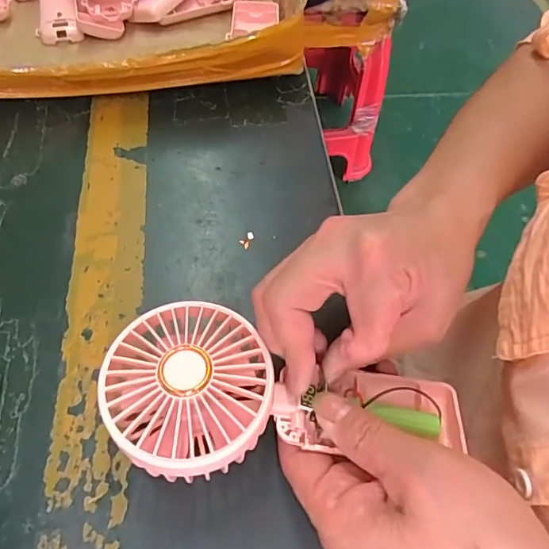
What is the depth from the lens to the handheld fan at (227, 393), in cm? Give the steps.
Edge pixels: (102, 423), (452, 385)
Real span parallel to the image plane ≈ 18.4 cm
Span in pixels = √((452 - 102)² + (423 - 385)²) = 352 px
Focal length ≈ 470 px
Distance = focal length · real span / span in pixels = 470 · 18.4 / 352 = 24.6 cm
